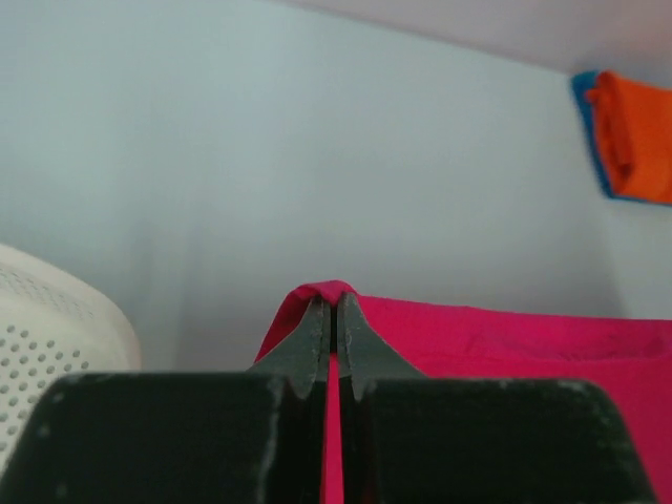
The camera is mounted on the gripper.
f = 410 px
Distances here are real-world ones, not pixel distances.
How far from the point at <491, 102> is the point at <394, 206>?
24.8 centimetres

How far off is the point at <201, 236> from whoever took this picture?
40.3 centimetres

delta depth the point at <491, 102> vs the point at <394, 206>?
10.6 centimetres

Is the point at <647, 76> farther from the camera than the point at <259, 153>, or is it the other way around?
the point at <647, 76>

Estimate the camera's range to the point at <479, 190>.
52.9 centimetres

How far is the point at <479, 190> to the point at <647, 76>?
42.6 centimetres

